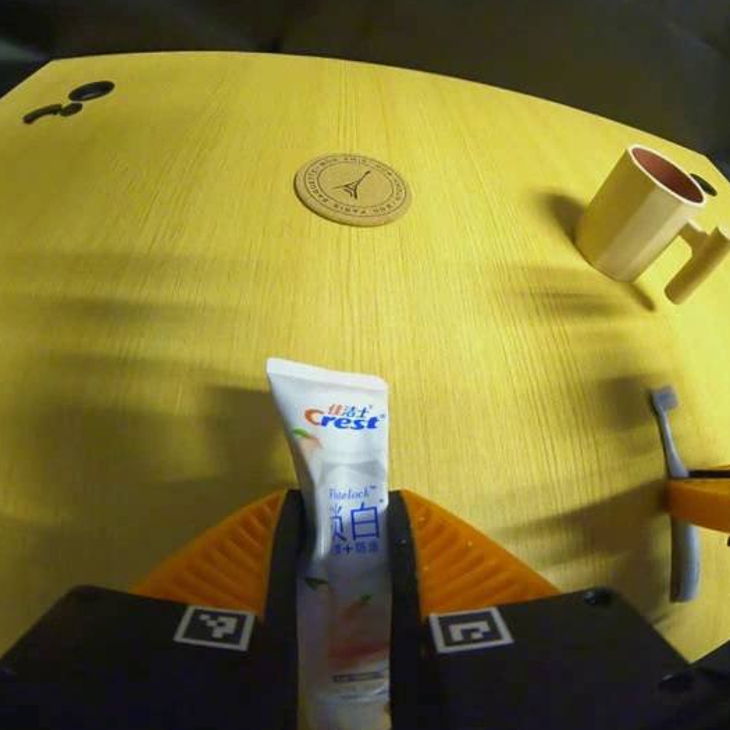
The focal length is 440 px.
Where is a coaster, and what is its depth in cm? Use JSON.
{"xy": [352, 189], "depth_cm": 33.8}
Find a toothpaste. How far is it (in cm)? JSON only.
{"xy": [339, 488], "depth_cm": 11.9}
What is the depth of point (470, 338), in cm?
26.9
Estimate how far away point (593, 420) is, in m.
0.243
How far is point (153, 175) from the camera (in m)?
0.311
